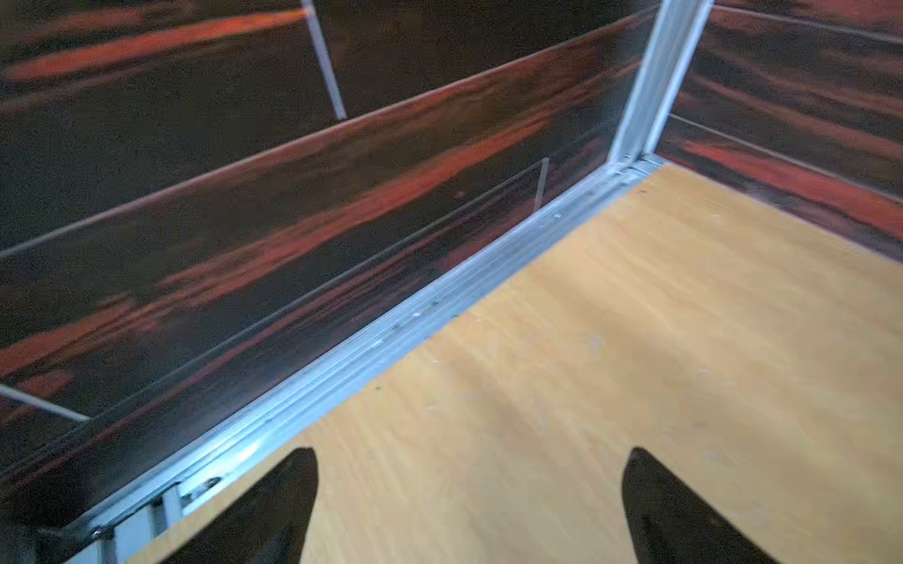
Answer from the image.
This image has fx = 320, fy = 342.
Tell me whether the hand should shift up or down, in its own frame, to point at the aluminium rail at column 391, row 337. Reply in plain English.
The gripper should go down.

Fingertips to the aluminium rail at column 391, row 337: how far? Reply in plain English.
22 cm away.

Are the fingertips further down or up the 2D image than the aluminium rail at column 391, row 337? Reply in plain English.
The fingertips are further down in the 2D image.

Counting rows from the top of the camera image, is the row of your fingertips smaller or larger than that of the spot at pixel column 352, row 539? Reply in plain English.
The row number is smaller for the fingertips.

